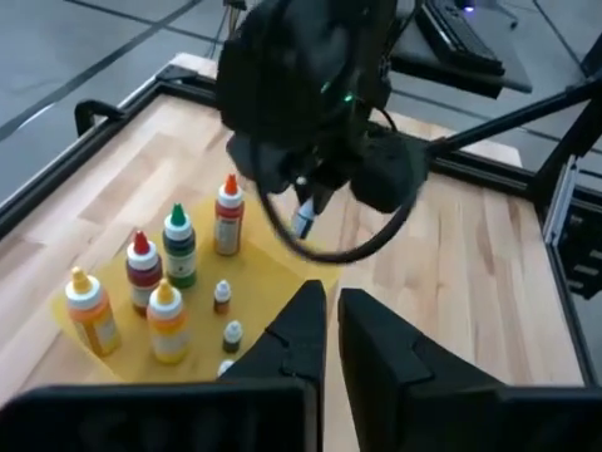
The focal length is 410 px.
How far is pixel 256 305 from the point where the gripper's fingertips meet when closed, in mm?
384

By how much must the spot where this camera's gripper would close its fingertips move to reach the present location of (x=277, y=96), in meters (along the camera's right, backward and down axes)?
(-0.022, -0.102, -0.087)

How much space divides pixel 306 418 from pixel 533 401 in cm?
2.0

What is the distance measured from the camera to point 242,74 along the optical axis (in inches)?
8.24

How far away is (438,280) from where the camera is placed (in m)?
0.564

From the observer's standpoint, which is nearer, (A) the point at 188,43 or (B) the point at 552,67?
(A) the point at 188,43

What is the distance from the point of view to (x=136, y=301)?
424mm

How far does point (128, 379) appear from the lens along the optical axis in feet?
1.295

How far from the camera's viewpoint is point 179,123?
0.707m

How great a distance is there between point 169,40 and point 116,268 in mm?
2761

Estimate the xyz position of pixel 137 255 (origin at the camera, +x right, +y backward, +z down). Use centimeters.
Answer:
(-15.5, -38.2, 2.8)

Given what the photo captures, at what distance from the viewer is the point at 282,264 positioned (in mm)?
533

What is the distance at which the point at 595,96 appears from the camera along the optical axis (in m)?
0.604

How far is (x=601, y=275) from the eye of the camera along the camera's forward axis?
798mm

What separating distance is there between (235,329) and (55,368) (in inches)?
6.93

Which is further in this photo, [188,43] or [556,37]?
[556,37]

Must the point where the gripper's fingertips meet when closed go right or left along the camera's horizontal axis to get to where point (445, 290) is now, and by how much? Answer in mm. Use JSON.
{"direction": "right", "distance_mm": 188}

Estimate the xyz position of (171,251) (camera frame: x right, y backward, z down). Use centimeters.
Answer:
(-13.9, -43.3, 2.8)

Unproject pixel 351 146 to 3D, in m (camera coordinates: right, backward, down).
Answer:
(0.039, -0.316, -0.062)

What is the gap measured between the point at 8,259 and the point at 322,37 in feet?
1.495

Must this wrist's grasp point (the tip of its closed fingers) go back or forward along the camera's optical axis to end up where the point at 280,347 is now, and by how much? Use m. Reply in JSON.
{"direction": "back", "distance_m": 0.041}

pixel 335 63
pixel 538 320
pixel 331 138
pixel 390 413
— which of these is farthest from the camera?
pixel 538 320

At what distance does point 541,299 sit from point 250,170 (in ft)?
1.628

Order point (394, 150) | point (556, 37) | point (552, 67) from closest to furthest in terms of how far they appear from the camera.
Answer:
point (394, 150) → point (552, 67) → point (556, 37)

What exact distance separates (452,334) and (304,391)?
20.37 inches

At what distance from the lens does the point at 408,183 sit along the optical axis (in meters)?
0.299

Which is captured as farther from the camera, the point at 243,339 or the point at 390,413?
the point at 243,339
